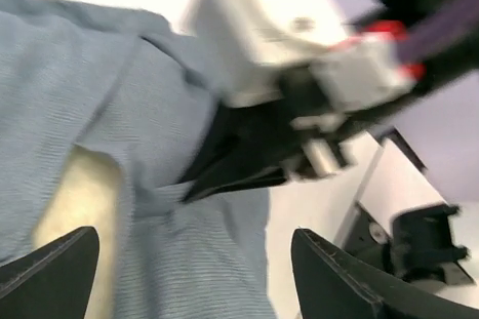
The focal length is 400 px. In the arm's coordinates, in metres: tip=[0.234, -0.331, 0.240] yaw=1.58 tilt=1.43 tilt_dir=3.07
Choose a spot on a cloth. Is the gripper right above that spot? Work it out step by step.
Cloth: pixel (0, 81)
Spot straight below the gripper: (92, 298)
Error right in the picture ~ -0.086 m
Error up in the picture ~ 0.133 m
Picture right, in the arm's axes = (cos(yaw), sin(yaw)) = (cos(1.58), sin(1.58)) = (-0.009, 1.000)
Picture up, in the arm's axes = (-sin(yaw), cos(yaw)) = (-1.000, -0.009)
Move = error right * picture right + error up * picture up = -0.086 * (-0.009, 1.000) + 0.133 * (-1.000, -0.009) = (-0.132, -0.087) m
New position = tip + move = (0.234, -0.331) + (-0.132, -0.087) = (0.102, -0.418) m
Distance to move = sqrt((-0.132)**2 + (-0.087)**2) = 0.158 m
Lined up (within 0.02 m)? 0.158 >= 0.02, so no
